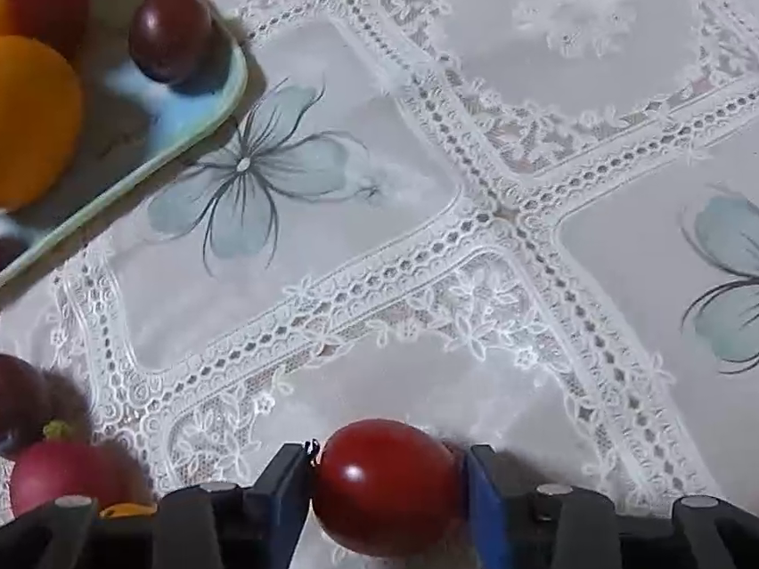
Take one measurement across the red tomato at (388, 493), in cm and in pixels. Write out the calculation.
True size ≈ 2.8 cm
Edge pixels: (388, 420), (388, 556)
Apparent size = 556 − 420 = 136 px
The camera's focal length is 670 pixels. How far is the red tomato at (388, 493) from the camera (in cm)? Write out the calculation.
Depth = focal length × true size / apparent size = 670 × 2.8 / 136 = 13.8 cm
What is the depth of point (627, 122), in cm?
20.5
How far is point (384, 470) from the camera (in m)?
0.128
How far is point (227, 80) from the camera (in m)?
0.241
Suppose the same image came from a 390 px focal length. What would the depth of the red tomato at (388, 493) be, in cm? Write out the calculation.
Depth = focal length × true size / apparent size = 390 × 2.8 / 136 = 8.0 cm
